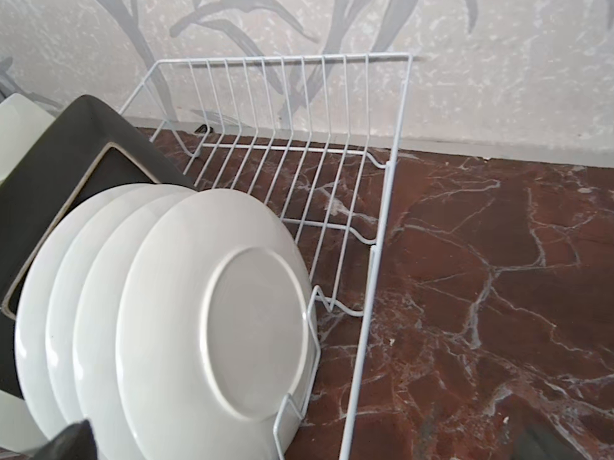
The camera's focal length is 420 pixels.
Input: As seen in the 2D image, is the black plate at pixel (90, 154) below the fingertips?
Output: No.
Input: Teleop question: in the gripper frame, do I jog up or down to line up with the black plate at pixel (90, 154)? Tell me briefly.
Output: It's down.
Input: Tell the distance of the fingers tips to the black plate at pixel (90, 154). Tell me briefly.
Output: The black plate is 286 millimetres away.
